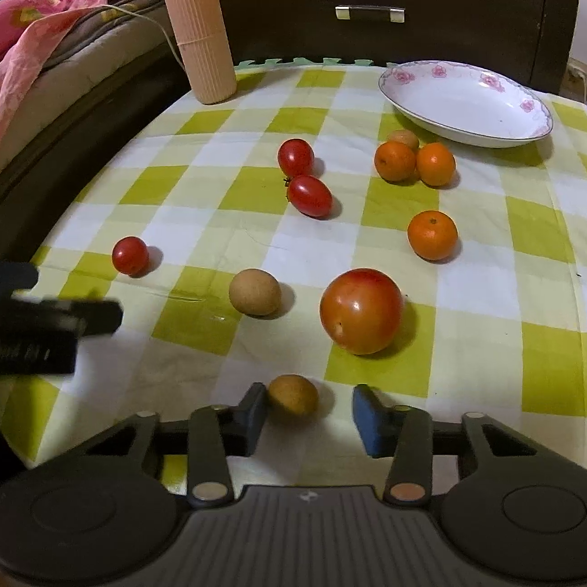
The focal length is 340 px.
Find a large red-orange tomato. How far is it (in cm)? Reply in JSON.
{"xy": [361, 306], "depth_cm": 15.7}
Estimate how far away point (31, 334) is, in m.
0.10
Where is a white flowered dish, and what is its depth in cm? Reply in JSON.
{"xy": [469, 104], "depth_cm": 28.9}
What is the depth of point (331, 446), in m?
0.16
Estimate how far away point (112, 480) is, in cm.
5.4
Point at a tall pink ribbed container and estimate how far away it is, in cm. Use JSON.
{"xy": [206, 76], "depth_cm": 31.6}
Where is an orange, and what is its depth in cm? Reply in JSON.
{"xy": [431, 231], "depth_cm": 19.4}
